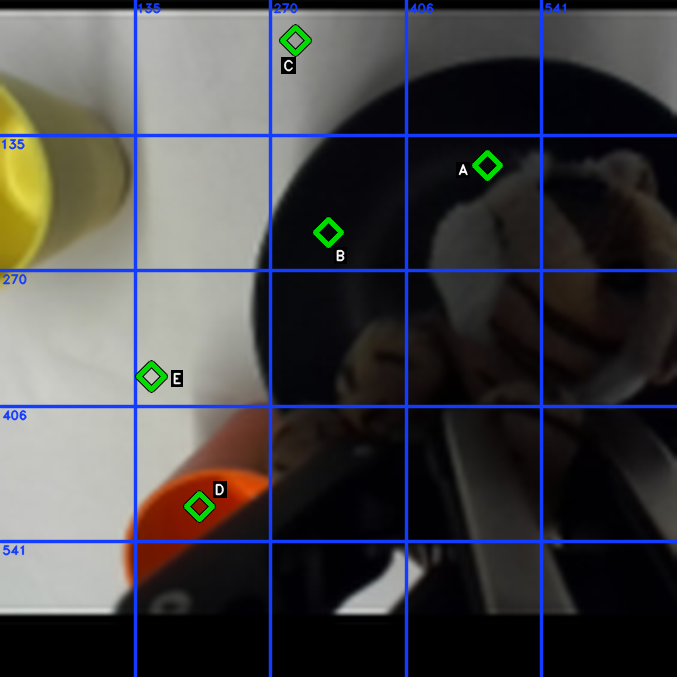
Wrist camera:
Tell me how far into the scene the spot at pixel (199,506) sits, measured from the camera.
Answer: 261 mm
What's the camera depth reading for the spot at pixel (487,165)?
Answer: 239 mm
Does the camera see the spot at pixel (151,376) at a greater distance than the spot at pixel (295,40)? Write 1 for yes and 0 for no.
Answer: 1
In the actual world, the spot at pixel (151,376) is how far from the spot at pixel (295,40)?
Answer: 166 mm
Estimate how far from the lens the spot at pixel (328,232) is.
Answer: 234 mm
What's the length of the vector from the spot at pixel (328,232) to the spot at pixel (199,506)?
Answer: 132 mm
